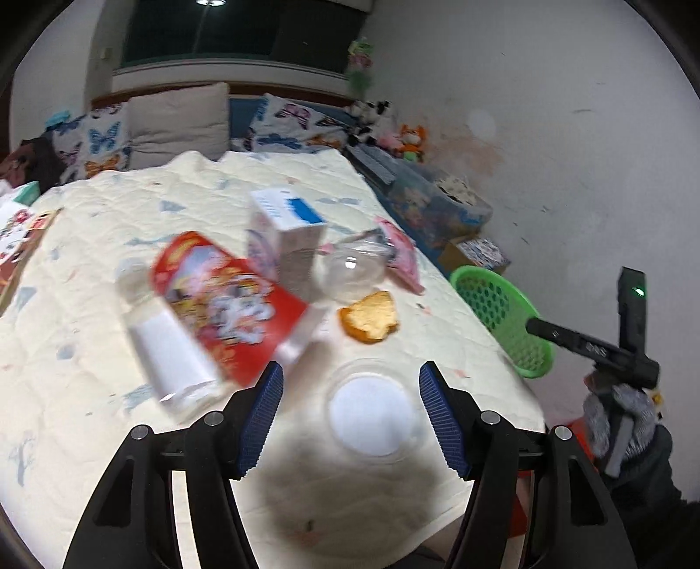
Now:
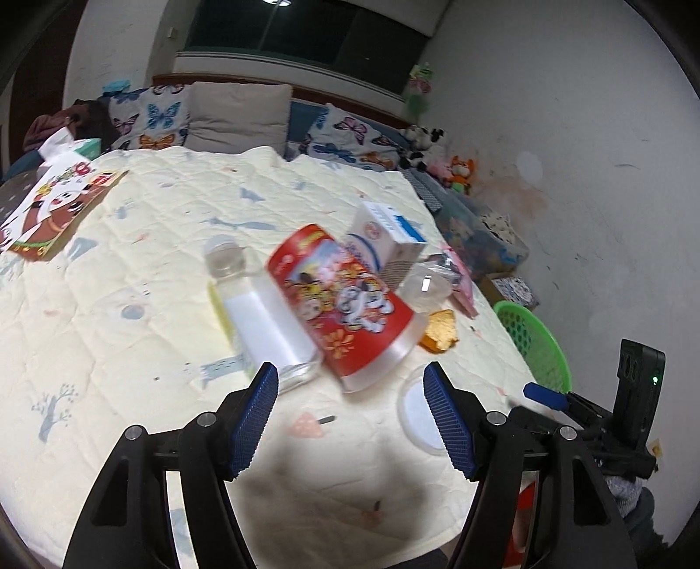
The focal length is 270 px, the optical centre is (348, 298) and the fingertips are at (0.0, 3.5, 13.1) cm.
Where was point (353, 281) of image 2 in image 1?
[223, 288]
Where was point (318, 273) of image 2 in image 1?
[188, 286]
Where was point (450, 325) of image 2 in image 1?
[388, 308]
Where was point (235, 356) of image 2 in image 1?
[149, 382]
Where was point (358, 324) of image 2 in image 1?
[234, 337]
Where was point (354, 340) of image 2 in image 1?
[236, 354]
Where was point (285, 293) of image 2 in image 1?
[175, 311]
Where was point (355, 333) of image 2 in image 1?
[234, 347]
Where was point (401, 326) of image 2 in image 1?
[286, 328]
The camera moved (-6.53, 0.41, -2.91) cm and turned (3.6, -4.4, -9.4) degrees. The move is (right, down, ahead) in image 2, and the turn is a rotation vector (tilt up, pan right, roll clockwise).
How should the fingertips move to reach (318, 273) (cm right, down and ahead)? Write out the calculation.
Match in image 1: (188, 286)
Lens distortion: too large to triangulate
Estimated depth ≈ 18.1 cm
Right of the camera = (x - centre x) · depth / focal length = (318 - 348) · 18.1 / 270 = -2.0 cm
Down from the camera = (y - centre y) · depth / focal length = (273 - 298) · 18.1 / 270 = -1.7 cm
From the fingertips = (right, down, depth) - fingertips = (-2.0, -1.7, 18.1) - (0.0, 3.5, 13.1) = (-2.0, -5.2, 5.0) cm
Is that point where the fingertips would close? no
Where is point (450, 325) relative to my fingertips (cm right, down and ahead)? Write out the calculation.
Match in image 1: (388, 308)
Lens distortion: too large to triangulate
Estimated depth ≈ 32.0 cm
Right of the camera ≈ 12.8 cm
Down from the camera ≈ 3.4 cm
From the fingertips = (right, down, depth) - fingertips = (12.8, 3.4, 32.0) - (0.0, 3.5, 13.1) = (12.8, -0.1, 18.9) cm
Is that point where the fingertips would close? no
